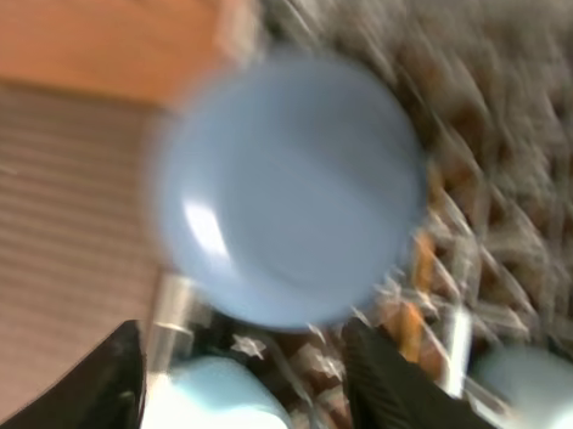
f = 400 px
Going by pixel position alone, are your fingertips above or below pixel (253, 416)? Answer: The fingertips appear above pixel (253, 416) in the image.
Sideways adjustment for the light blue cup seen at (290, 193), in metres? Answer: The left-right offset of the light blue cup seen at (290, 193) with respect to the end effector is 0.025 m right.
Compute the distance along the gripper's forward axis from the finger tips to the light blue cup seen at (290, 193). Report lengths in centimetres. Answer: Looking down the gripper's axis, the fingertips are behind the light blue cup seen at (290, 193) by 14.7 cm.
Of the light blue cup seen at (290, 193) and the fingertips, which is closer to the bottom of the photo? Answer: The fingertips are nearer the bottom of the photo than the light blue cup seen at (290, 193).
